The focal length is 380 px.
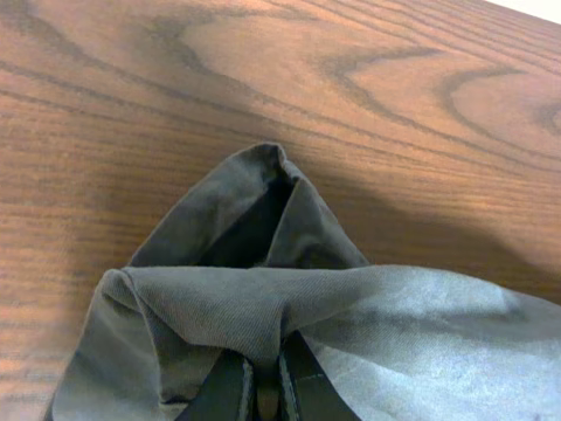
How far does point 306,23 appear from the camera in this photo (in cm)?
26.3

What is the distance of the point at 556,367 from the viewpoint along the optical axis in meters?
0.243

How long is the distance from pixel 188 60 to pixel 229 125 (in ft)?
0.153

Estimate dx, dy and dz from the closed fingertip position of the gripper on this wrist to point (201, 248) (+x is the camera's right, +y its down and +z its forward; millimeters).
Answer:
(-36, -14, 99)

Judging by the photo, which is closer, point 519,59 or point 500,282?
point 500,282

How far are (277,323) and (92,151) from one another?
154 mm

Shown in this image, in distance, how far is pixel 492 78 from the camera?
32.0 cm

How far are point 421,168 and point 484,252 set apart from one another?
0.246 ft

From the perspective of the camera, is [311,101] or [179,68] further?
[311,101]

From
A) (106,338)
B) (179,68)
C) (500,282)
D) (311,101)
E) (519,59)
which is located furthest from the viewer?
(519,59)

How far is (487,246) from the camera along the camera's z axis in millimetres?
277

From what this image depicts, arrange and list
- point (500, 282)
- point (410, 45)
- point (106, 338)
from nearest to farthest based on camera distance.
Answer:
point (106, 338)
point (500, 282)
point (410, 45)

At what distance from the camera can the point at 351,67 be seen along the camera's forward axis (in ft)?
0.881

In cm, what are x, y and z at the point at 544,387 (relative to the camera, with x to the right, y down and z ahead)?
(16.4, 11.0, 24.0)

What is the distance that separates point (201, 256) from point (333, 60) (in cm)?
16.5

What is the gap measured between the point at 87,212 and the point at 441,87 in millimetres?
265

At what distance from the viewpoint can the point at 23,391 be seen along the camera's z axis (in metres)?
0.161

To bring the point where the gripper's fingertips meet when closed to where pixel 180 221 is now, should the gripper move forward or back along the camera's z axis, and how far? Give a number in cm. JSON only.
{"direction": "forward", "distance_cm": 9.5}

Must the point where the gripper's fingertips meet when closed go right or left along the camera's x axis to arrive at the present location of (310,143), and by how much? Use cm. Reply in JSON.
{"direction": "right", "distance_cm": 2.3}

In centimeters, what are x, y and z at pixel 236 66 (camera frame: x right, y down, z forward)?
(-2.8, -9.0, 23.6)

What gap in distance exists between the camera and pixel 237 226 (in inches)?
8.00

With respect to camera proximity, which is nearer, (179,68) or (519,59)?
(179,68)

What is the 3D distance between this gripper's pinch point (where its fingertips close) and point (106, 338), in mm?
104

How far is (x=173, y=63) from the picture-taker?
0.221 metres

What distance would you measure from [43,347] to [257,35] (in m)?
0.214

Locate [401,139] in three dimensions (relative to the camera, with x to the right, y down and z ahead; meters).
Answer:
(0.085, -0.050, 0.270)

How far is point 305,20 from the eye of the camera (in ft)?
0.864
